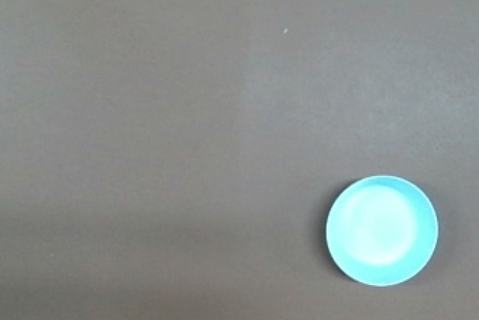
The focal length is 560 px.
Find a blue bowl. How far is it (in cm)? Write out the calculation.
Pixel: (381, 230)
Edges: (327, 231), (437, 231)
Size in the image = 437 - 327 = 110 px
True size ~ 12.0 cm
Depth = focal length * true size / size in the image = 560 * 12.0 / 110 = 61.1 cm
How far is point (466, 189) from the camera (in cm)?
63.0
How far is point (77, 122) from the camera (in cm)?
63.5
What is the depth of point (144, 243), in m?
0.65
